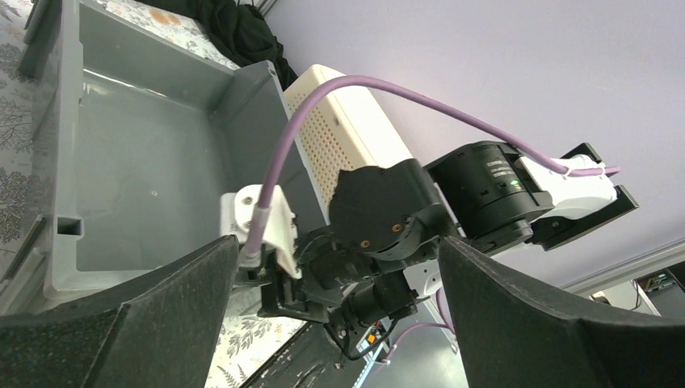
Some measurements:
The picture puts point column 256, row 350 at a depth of 46.6 cm.
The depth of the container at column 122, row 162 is 47.0 cm.
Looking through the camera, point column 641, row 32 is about 65.6 cm away.
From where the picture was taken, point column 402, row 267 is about 28.5 cm away.
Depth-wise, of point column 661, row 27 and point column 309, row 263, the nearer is point column 309, row 263.
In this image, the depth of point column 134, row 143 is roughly 50.1 cm.
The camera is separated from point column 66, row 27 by 33.9 cm.
